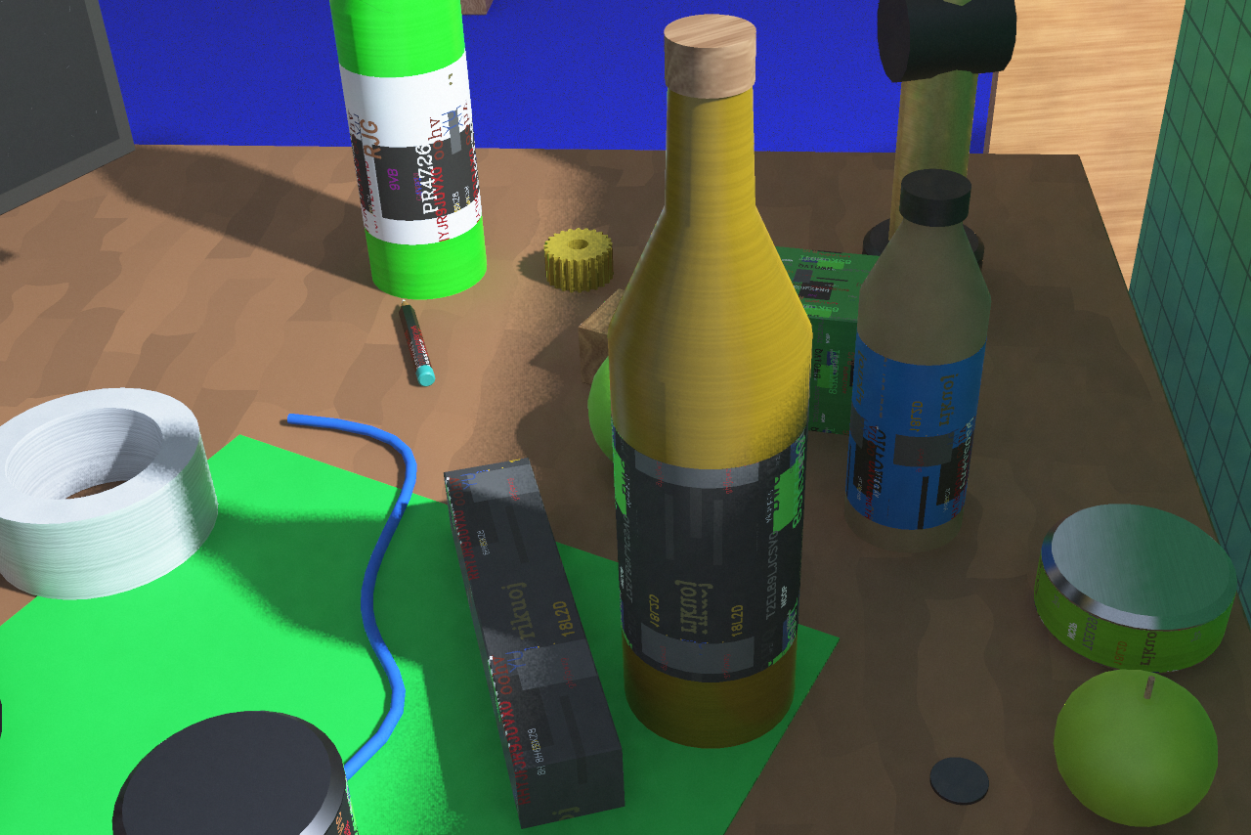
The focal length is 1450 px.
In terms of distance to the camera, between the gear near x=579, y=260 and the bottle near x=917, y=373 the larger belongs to the gear.
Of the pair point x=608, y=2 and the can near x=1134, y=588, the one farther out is point x=608, y=2.
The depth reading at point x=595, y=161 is 108.4 centimetres.
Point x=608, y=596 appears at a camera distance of 69.5 centimetres.
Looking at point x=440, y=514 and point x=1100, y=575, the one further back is point x=440, y=514.
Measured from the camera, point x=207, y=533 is 74.0 centimetres away.
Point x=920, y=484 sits 69.1 centimetres from the camera.
